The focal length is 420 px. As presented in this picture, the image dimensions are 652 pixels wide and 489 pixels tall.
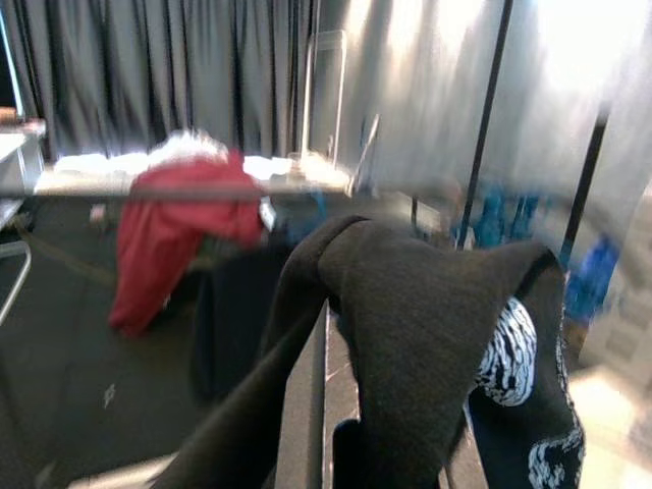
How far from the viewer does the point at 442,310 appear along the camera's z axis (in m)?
0.074

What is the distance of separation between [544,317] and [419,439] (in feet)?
0.186

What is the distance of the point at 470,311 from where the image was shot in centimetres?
7.5

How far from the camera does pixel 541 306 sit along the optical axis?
10.2cm

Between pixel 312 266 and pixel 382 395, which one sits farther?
pixel 312 266

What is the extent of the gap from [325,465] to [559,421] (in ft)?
0.248

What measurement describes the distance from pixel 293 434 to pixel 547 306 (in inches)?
2.85

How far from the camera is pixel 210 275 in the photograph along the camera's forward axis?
75.8cm

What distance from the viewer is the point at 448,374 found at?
0.068 m

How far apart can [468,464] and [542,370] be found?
0.051 m

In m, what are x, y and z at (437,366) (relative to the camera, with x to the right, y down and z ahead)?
(0.018, 0.020, 0.069)

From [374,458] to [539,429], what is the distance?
0.061 m

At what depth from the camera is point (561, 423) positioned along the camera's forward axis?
0.349ft

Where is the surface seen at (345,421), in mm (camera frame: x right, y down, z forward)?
(3, 29, 68)

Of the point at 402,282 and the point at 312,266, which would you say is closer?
the point at 402,282

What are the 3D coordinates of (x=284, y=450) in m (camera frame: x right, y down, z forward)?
(-0.007, 0.032, 0.064)

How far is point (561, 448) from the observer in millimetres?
107

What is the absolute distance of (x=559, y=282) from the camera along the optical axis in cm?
10.4

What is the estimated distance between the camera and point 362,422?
6.9 cm

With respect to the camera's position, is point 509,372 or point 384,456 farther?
point 509,372
